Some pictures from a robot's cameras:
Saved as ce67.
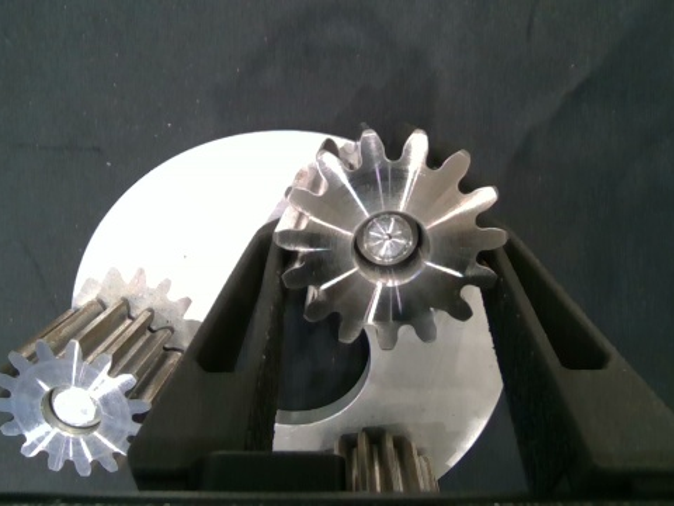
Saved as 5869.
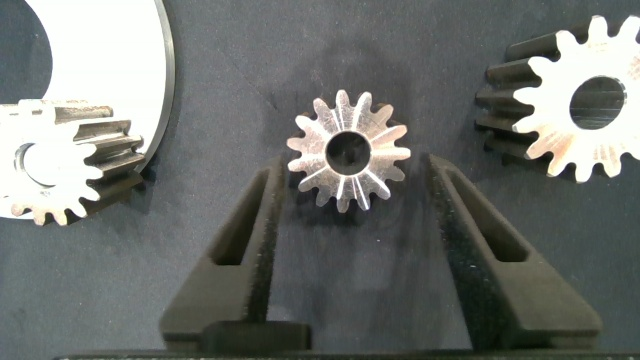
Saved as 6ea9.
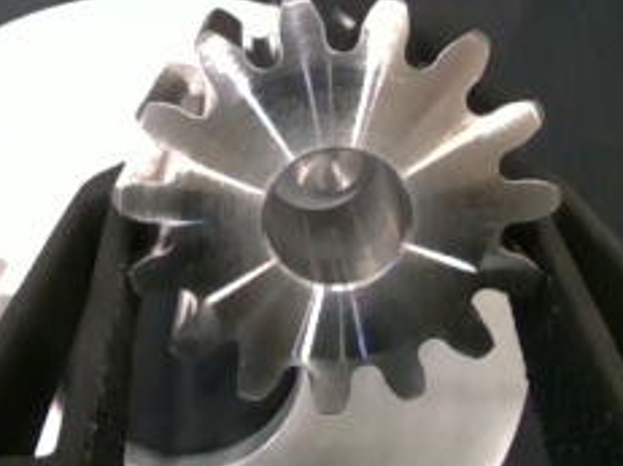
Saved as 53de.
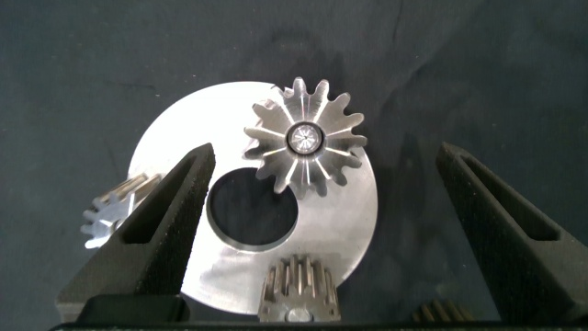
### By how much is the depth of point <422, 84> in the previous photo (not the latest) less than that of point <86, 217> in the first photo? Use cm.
4.1 centimetres

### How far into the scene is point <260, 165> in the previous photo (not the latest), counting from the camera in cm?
9.7 centimetres

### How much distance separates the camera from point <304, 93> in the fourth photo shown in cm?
11.7 centimetres

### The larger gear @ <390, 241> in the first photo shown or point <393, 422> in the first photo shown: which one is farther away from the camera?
Point <393, 422> in the first photo shown

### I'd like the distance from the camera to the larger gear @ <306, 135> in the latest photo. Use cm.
11.7 centimetres

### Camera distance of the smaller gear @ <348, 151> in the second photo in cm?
12.7 centimetres

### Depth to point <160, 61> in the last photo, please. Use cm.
14.9 centimetres

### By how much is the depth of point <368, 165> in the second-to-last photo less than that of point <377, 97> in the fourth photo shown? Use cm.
5.5 centimetres

